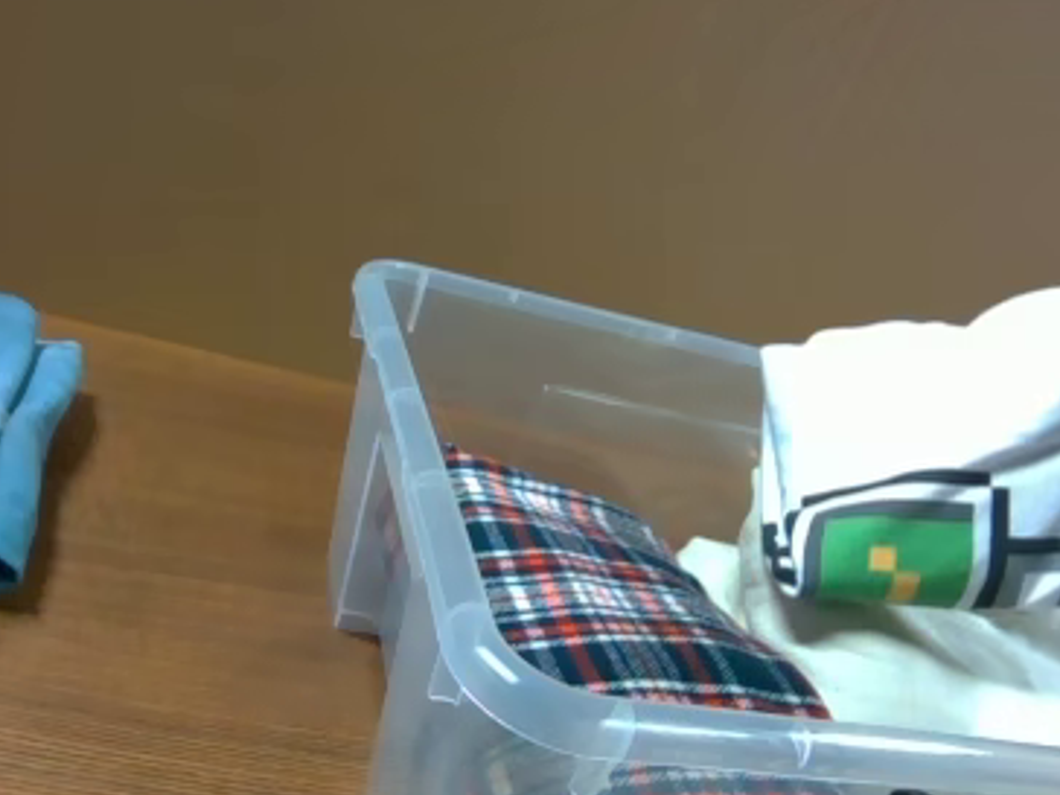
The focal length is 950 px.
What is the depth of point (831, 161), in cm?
55.9
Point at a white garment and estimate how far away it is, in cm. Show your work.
Pixel: (953, 499)
Opposite edges: (1016, 298), (1037, 603)
Apparent size = sqrt((1037 - 1016)^2 + (603 - 298)^2) = 306 px
True size ≈ 11.6 cm
Distance = focal length * true size / apparent size = 950 * 11.6 / 306 = 36.0 cm
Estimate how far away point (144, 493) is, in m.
0.445
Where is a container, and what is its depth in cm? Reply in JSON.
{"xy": [610, 400], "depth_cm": 44.1}
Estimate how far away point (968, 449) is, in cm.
33.9
